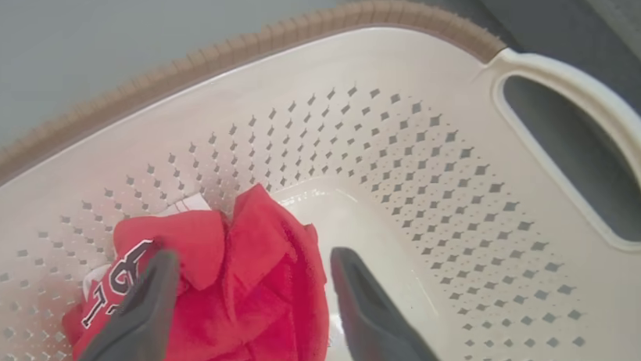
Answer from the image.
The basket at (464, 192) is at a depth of 249 millimetres.
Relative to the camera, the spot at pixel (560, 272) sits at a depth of 209 millimetres.
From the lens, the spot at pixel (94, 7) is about 375 millimetres away.
